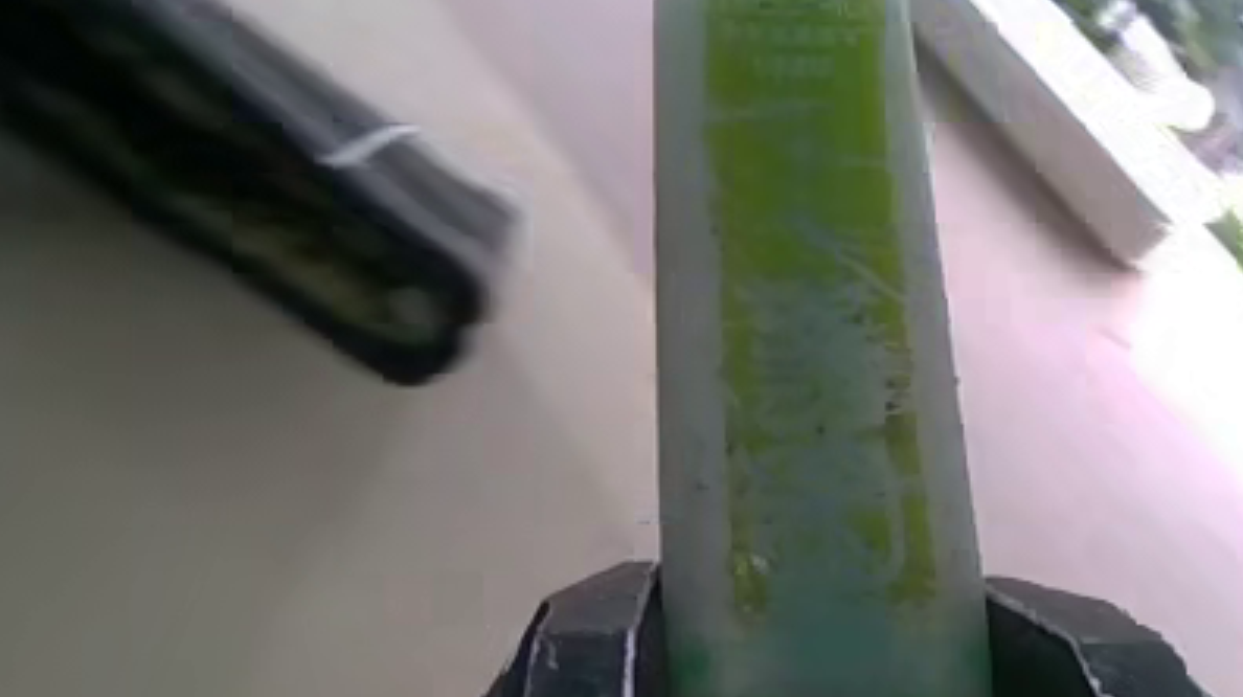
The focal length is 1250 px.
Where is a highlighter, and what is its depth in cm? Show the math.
Pixel: (798, 444)
Opposite edges: (663, 580), (980, 578)
Span in pixels = √((980 − 663)² + (580 − 578)²) = 317 px
Actual span ≈ 2.3 cm
Depth = focal length × actual span ÷ span in pixels = 1250 × 2.3 ÷ 317 = 9.1 cm
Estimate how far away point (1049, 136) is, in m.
0.472
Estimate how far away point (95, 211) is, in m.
0.193
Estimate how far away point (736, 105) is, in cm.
10.8
